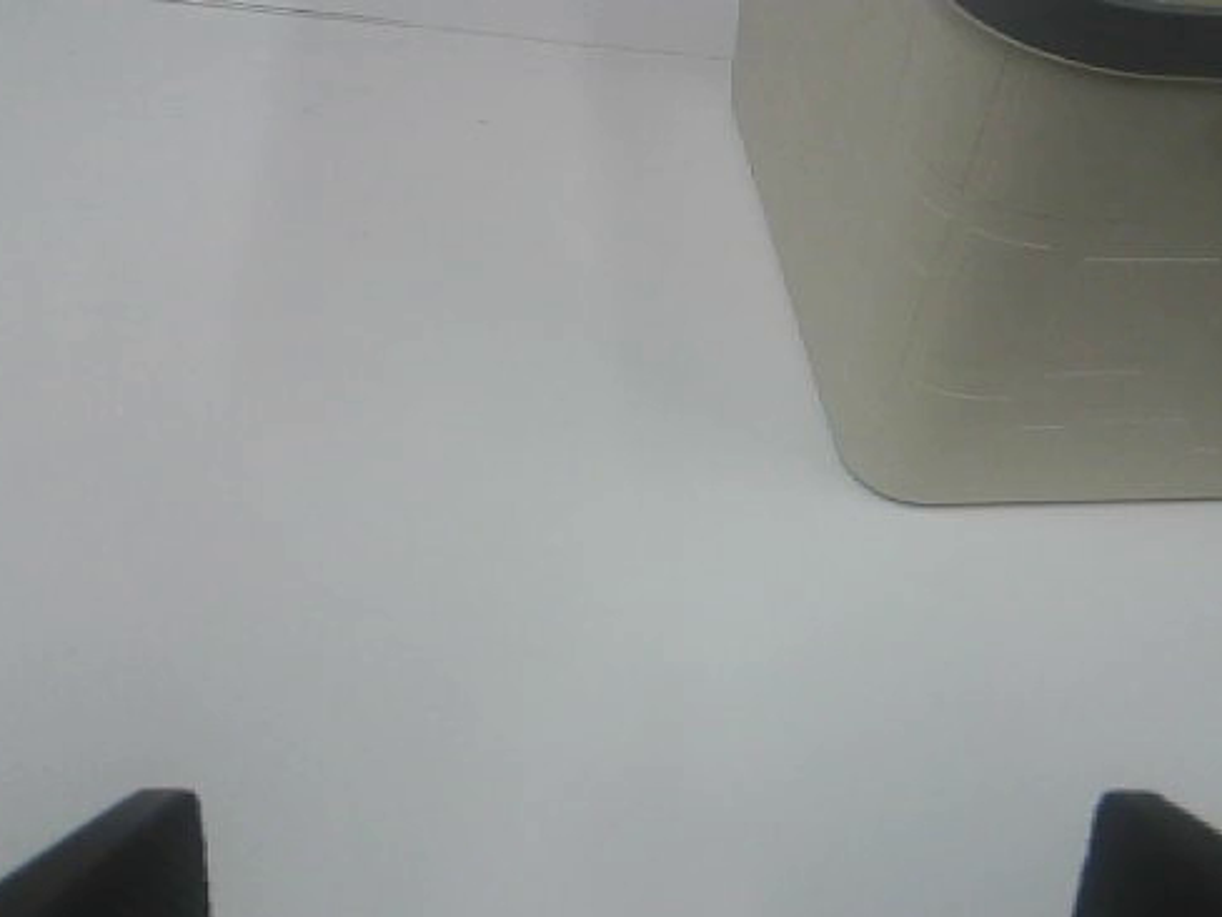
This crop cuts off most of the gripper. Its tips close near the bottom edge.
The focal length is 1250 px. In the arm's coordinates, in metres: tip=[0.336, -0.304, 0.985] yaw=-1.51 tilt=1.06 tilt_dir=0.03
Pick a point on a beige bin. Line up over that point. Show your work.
Beige bin: pixel (1113, 249)
Going straight down, the gripper lands: below the picture
Gap right in the picture: about 0.151 m
Gap up in the picture: about 0.257 m
Picture right, in the arm's axes = (cos(yaw), sin(yaw)) = (cos(-1.51), sin(-1.51)) = (0.061, -0.998)
Picture up, in the arm's axes = (-sin(yaw), cos(yaw)) = (0.998, 0.061)
Move = gap right * picture right + gap up * picture up = 0.151 * (0.061, -0.998) + 0.257 * (0.998, 0.061) = (0.266, -0.135) m
New position = tip + move = (0.336, -0.304) + (0.266, -0.135) = (0.602, -0.439) m
Length of the move = sqrt(0.266^2 + (-0.135)^2) = 0.298 m
Lined up before the move (within 0.02 m)? 0.298 >= 0.02, so no
